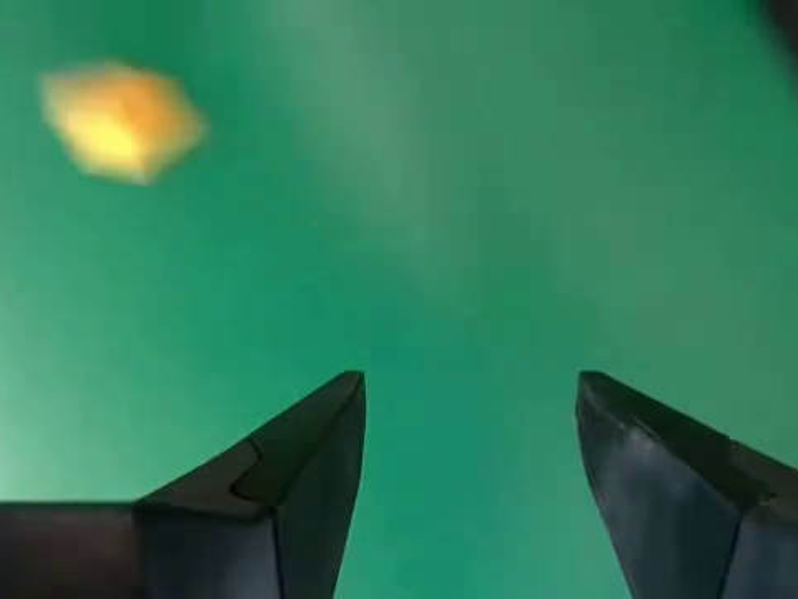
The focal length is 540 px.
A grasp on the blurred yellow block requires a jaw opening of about 6 cm.
